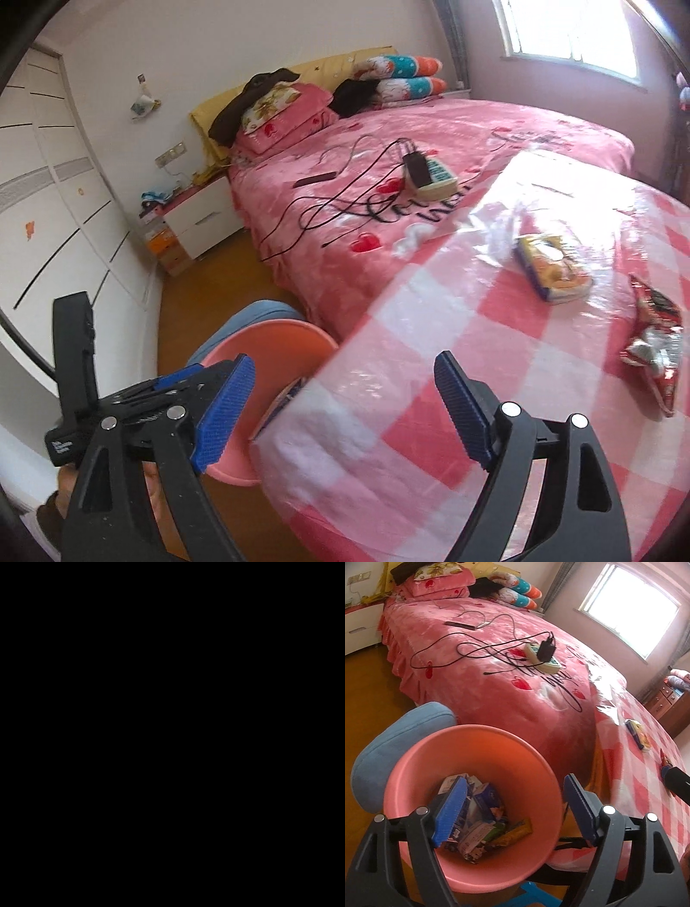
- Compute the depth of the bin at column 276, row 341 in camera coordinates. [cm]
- 35.1 cm
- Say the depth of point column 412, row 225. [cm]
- 44.7 cm
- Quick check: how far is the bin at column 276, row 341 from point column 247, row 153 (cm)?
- 141.5 cm
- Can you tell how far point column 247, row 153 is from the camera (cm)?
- 136.1 cm
